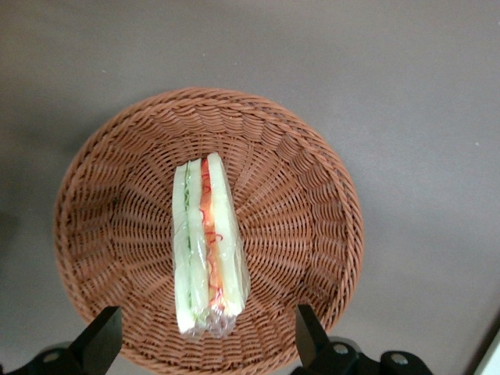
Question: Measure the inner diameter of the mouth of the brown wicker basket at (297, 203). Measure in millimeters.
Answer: 265

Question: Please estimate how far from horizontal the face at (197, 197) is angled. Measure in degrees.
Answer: 49

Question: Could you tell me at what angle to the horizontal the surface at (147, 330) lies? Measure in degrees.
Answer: 51

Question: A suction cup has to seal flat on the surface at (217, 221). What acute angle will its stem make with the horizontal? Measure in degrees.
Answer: 52

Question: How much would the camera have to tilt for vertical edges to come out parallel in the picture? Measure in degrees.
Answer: 80

